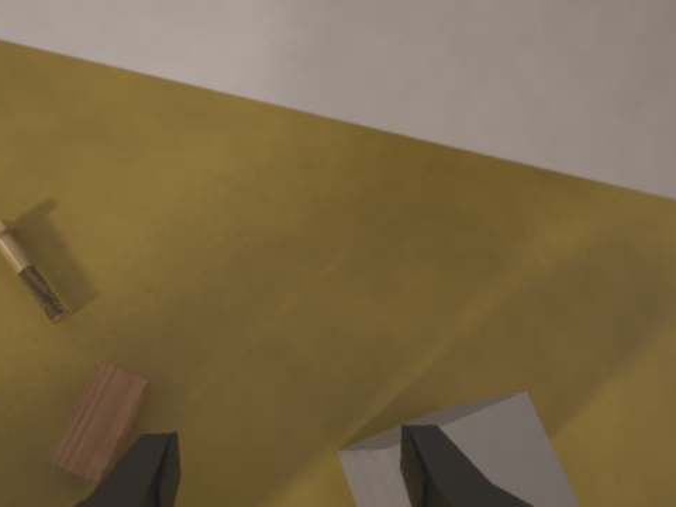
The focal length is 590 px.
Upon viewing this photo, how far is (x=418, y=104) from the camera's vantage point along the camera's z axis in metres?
1.474

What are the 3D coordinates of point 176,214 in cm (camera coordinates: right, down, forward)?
(-9.7, -2.3, 35.0)

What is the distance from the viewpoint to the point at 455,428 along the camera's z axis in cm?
26.0

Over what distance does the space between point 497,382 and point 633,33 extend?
1693mm

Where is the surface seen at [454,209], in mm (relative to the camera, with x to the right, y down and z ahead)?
(76, -29, 397)

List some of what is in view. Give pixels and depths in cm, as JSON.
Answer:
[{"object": "block", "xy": [483, 437], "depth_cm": 26.1}, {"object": "bolt", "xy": [24, 268], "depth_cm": 30.7}]

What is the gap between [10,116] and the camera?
0.344 m

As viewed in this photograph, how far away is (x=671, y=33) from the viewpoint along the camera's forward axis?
1761mm

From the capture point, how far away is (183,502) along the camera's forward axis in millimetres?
302

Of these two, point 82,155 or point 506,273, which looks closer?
point 82,155

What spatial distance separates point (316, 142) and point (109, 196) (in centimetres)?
13.5

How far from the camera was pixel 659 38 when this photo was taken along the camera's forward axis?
5.718 feet

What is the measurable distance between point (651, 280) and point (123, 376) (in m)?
0.345

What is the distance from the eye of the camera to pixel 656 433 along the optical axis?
38.0 centimetres

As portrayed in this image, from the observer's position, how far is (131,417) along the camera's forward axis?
290 millimetres

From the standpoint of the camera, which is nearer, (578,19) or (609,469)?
(609,469)

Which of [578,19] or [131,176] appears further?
[578,19]

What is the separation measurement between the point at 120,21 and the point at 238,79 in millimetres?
305
